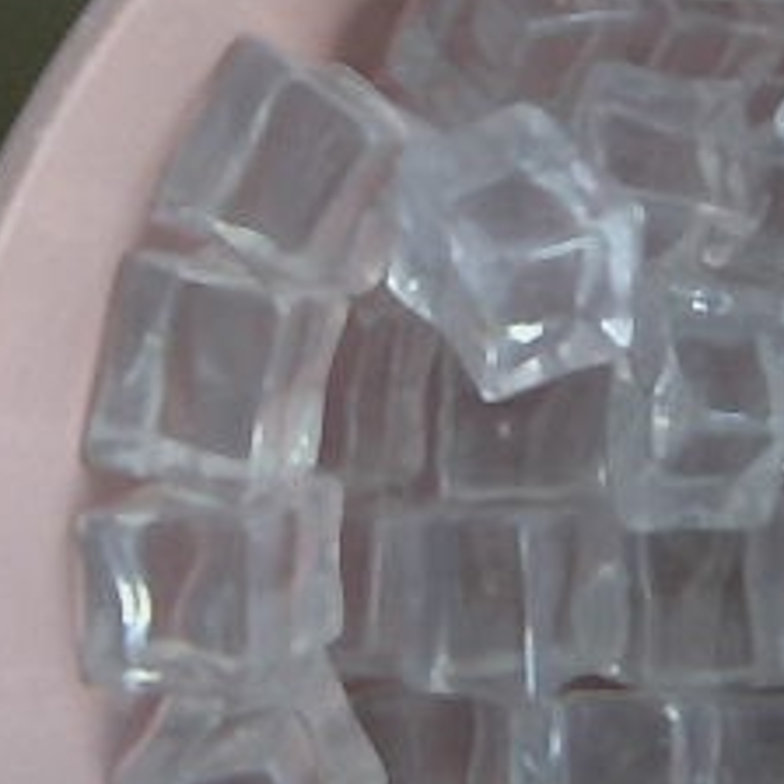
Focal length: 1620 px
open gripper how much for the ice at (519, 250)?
Approximately 3.4 cm.
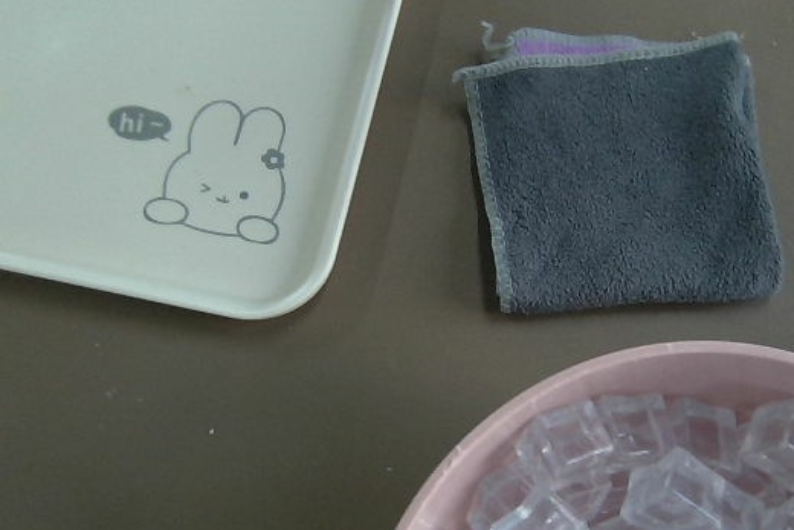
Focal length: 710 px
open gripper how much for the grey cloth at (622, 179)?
Approximately 12.0 cm.
